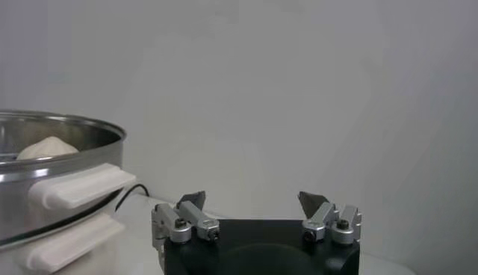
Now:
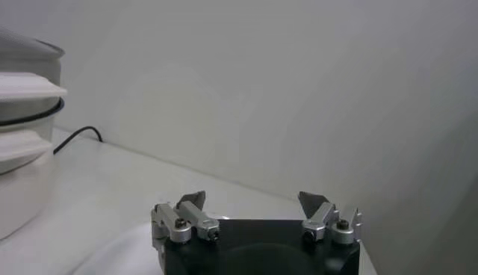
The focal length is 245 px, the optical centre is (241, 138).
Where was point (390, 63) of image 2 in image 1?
[434, 103]
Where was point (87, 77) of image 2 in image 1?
[134, 137]
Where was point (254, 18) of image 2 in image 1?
[287, 72]
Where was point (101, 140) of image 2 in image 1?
[148, 195]
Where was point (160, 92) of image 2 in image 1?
[201, 147]
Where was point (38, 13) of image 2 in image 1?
[94, 87]
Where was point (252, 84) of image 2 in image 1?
[290, 134]
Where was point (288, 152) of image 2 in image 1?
[334, 198]
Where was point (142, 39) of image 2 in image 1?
[183, 101]
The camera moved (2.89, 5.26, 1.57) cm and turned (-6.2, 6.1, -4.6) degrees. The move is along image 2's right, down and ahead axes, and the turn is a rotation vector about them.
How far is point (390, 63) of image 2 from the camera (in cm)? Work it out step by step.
Match in image 1: (434, 103)
Lens distortion: small
Corrected for the turn = (434, 103) rotated by (6.2, -6.1, 4.6) degrees = (401, 93)
Shift in y = 93 − 63 = 30 px
Pixels from centre = 93 − 138 = -45 px
Depth = (focal length × move down − pixels from centre × move ahead) / shift = (245 × 5.26 − (-45) × 1.57) / 30 = (1288.7 − (-70.65)) / 30 = 1359.35 / 30 = 45.3 cm
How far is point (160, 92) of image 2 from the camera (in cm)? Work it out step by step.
Match in image 1: (201, 147)
Lens distortion: small
Corrected for the turn = (201, 147) rotated by (6.2, -6.1, 4.6) degrees = (174, 116)
Shift in y = 116 − 92 = 24 px
Pixels from centre = 116 − 138 = -22 px
Depth = (focal length × move down − pixels from centre × move ahead) / shift = (245 × 5.26 − (-22) × 1.57) / 24 = (1288.7 − (-34.54)) / 24 = 1323.24 / 24 = 55.1 cm
